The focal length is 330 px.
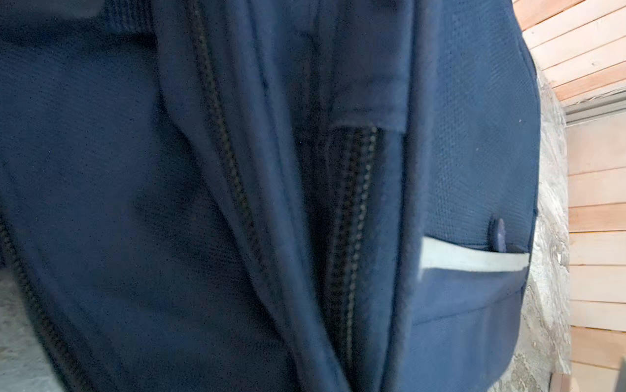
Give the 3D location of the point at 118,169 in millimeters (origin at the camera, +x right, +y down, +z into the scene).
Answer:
(-52, -7, 101)

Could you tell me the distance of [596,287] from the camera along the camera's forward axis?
58.5 cm

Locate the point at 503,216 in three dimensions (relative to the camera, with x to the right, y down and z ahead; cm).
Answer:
(10.1, 1.0, 16.1)

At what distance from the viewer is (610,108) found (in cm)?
62.8

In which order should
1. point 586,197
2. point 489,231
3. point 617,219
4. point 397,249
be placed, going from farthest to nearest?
point 586,197 → point 617,219 → point 489,231 → point 397,249

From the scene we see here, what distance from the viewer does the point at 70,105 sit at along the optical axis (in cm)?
10.0

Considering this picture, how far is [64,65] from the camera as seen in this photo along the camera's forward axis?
100mm

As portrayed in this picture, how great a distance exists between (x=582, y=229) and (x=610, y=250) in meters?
0.064

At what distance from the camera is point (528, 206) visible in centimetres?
18.9

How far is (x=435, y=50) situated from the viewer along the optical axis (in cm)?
6.6

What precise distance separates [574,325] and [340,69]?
31.42 inches

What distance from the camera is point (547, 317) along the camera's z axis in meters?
0.470

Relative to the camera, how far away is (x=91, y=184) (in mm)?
101

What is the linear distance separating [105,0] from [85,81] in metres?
0.020

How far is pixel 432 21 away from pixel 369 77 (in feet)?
0.054

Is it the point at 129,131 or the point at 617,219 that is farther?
the point at 617,219

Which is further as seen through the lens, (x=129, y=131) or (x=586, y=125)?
(x=586, y=125)

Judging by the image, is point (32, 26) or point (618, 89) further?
point (618, 89)

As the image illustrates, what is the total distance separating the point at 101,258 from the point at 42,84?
0.045m

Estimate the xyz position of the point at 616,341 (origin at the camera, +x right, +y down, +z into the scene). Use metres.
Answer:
(0.579, 0.260, 0.540)

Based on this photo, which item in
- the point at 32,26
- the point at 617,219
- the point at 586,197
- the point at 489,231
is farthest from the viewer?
the point at 586,197

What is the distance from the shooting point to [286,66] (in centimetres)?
7.4

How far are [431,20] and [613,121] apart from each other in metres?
0.861
